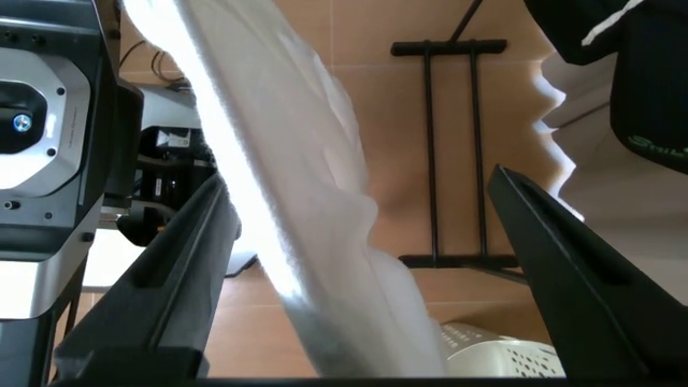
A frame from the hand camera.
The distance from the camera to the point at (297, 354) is 1137 mm.
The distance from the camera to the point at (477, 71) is 1181 mm.
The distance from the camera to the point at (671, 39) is 460 mm.
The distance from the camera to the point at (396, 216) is 1147 mm.
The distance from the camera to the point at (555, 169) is 1149 mm.
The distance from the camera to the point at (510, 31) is 1193 mm.
